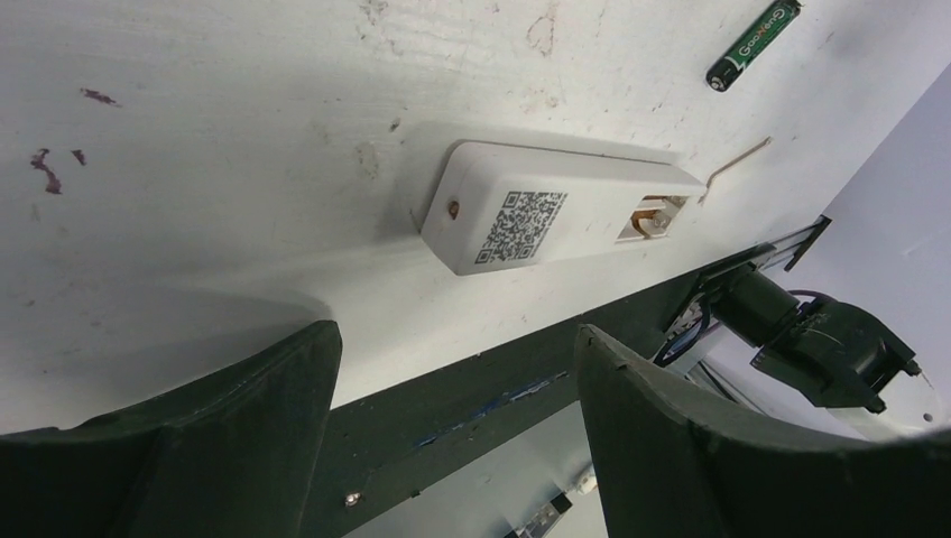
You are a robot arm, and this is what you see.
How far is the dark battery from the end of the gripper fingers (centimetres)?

15.8 cm

